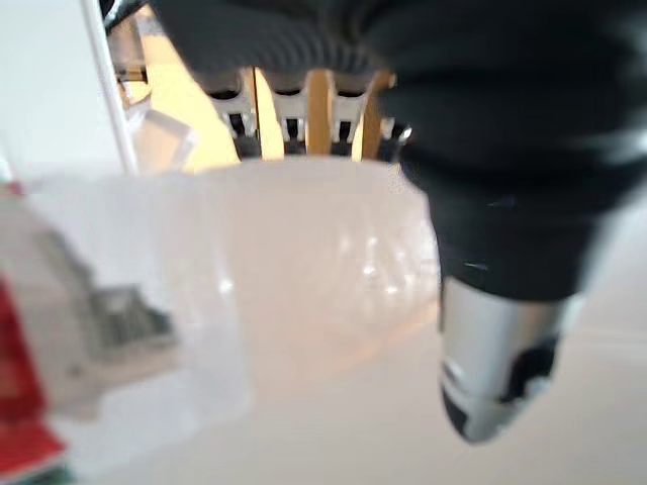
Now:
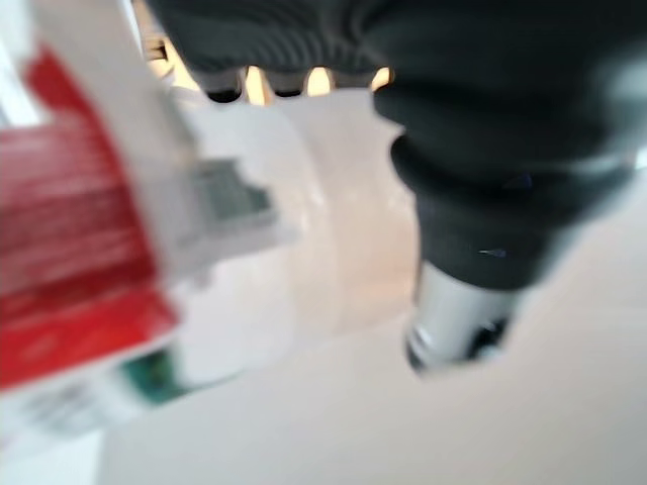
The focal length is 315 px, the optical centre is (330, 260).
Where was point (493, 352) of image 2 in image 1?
moved
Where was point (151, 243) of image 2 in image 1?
moved
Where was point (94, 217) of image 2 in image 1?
moved
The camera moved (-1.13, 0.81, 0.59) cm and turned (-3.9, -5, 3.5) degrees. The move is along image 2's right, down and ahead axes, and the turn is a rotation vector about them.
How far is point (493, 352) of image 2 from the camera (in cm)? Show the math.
Match in image 1: it moved, so can't triangulate
Depth by eye ≈ 9.3 cm
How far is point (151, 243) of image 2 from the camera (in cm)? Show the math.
Match in image 1: it moved, so can't triangulate
Depth by eye ≈ 6.5 cm
